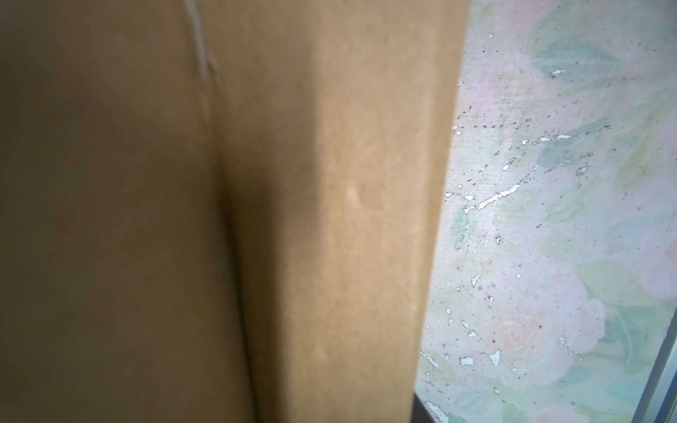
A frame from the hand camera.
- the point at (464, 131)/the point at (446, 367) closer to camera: the point at (464, 131)
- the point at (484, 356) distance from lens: 0.224 metres
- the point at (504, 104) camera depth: 0.175 metres
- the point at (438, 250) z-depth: 0.207 metres
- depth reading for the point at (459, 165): 0.189 metres
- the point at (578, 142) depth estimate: 0.174 metres
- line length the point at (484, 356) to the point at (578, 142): 0.182 metres
